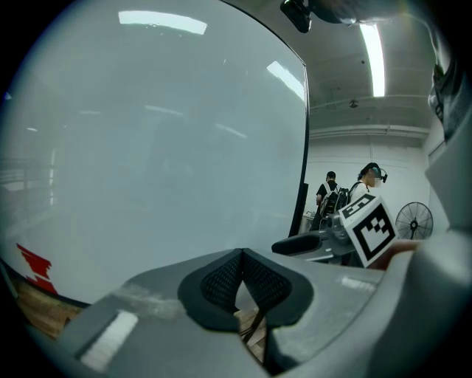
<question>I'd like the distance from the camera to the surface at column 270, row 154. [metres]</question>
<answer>0.234 metres</answer>
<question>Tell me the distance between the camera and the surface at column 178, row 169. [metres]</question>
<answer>0.144 metres</answer>
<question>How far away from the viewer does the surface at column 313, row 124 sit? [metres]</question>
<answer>2.579 metres</answer>
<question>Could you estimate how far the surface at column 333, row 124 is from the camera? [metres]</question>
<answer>2.134 metres</answer>
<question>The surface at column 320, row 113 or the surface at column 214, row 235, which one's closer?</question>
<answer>the surface at column 214, row 235</answer>
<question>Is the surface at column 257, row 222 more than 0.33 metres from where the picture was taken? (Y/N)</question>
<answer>N</answer>
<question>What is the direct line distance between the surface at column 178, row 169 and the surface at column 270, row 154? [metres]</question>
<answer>0.186 metres</answer>
